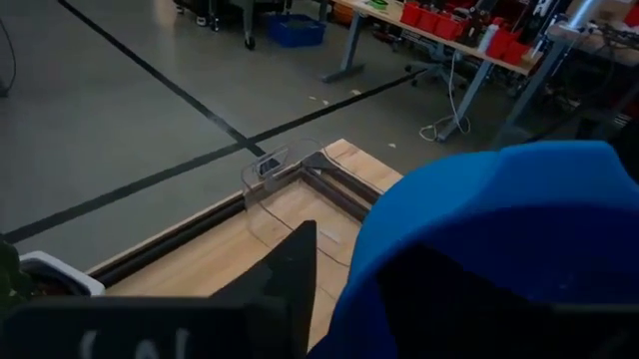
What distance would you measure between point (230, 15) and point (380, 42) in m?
1.940

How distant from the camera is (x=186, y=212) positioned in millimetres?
1599

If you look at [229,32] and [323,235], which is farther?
[229,32]

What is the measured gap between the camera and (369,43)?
419.8 cm

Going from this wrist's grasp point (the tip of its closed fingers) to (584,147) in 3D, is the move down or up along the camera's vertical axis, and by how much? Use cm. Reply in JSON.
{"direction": "up", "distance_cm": 2.6}

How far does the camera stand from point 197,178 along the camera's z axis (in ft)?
5.880

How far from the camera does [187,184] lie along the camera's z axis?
5.709 feet

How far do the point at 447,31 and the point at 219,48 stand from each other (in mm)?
2085

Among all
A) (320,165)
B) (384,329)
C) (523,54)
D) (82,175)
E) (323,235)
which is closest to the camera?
(384,329)

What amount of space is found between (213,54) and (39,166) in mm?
1833

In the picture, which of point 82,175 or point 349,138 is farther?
point 349,138

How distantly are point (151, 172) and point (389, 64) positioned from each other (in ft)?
9.609

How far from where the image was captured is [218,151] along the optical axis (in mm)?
1983

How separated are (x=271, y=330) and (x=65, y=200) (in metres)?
1.887

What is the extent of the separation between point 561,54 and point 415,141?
1.086 meters

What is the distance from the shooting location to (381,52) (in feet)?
13.169

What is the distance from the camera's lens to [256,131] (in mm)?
2216

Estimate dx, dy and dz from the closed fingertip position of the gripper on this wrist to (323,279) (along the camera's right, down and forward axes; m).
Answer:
(-0.006, 0.121, 0.361)

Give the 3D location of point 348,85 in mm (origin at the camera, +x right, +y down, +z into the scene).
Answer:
(261, -935, 3082)

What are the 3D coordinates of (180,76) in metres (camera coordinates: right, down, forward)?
(-1.134, -0.860, 2.583)

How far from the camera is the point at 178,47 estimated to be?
2.998 meters

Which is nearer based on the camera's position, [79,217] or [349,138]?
[79,217]

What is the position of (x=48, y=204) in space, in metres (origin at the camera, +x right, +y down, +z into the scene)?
(-1.254, 0.099, 1.470)

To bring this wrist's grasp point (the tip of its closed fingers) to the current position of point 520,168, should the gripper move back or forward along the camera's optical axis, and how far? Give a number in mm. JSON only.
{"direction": "back", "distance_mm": 44}

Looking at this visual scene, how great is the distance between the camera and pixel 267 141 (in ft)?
7.091

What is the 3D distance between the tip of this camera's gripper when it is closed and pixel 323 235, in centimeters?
43.2

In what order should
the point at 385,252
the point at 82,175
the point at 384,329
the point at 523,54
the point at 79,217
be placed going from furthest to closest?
the point at 523,54, the point at 82,175, the point at 79,217, the point at 384,329, the point at 385,252
